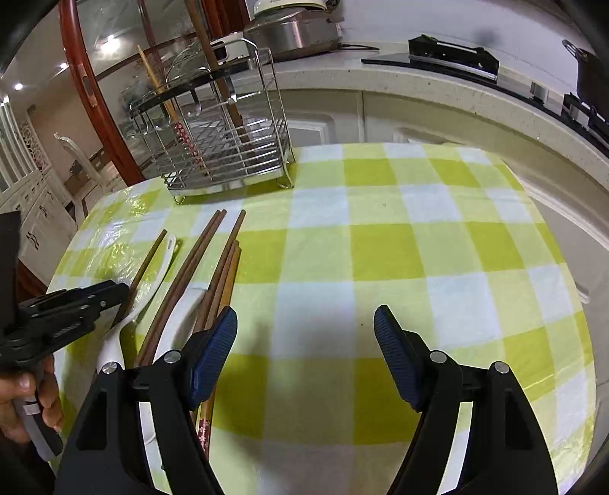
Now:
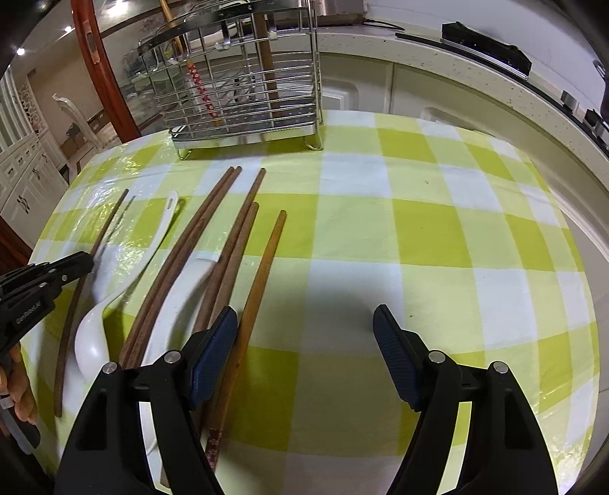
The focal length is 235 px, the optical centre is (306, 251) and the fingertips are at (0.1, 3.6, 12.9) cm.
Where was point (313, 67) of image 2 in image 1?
[273, 121]
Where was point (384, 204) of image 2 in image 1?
[343, 231]
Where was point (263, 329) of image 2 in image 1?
[243, 340]
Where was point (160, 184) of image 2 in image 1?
[161, 227]
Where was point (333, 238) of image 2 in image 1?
[299, 265]
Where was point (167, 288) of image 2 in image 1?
[169, 312]
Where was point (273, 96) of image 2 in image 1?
[246, 148]
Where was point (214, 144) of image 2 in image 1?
[203, 192]
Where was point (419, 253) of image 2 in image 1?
[373, 270]
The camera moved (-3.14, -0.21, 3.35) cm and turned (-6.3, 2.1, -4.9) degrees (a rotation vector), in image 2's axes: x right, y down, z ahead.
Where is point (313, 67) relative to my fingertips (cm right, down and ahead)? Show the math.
Same point in image 1: (273, 121)
Lens distortion: too large to triangulate
Depth by eye ~ 13.8 cm
Right of the camera ~ 0.6 cm
Down from the camera ~ -14.0 cm
From the fingertips = (right, down, depth) - fingertips = (0.6, -14.0, 13.8) - (0.1, 3.6, 12.9) = (0.5, -17.6, 0.9) cm
Would the fingertips close on that exact spot? no
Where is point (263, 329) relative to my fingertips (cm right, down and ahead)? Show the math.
Same point in image 1: (243, 340)
Lens distortion: too large to triangulate
Depth by eye ~ 12.4 cm
Right of the camera ~ -2.4 cm
Down from the camera ~ 4.3 cm
From the fingertips = (right, down, depth) - fingertips = (-2.4, 4.3, 12.4) - (0.1, 3.6, 12.9) = (-2.5, 0.7, -0.5) cm
Would the fingertips close on that exact spot? maybe
